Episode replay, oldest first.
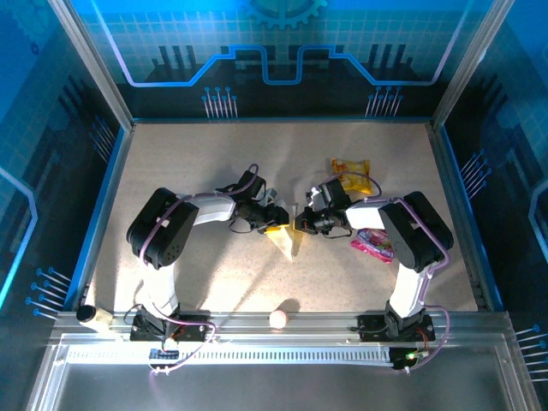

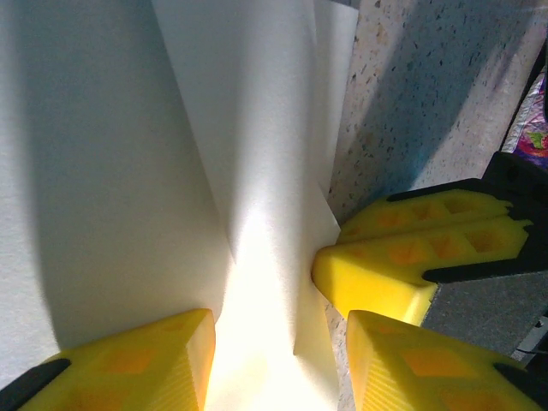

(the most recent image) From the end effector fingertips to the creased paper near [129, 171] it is two inches.
